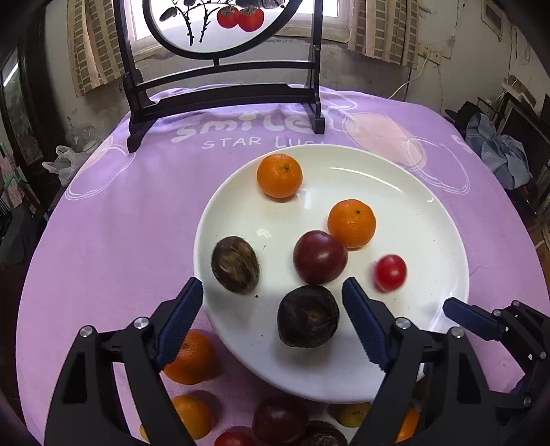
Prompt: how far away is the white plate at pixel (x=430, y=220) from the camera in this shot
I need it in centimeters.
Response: 18.9 cm.

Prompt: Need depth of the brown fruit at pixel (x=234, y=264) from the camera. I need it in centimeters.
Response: 15.0 cm.

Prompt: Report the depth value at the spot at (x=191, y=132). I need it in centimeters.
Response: 31.7 cm.

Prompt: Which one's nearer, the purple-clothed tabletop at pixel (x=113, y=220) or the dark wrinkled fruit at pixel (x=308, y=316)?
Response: The dark wrinkled fruit.

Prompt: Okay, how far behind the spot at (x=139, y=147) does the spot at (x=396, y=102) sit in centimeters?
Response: 9.0 cm.

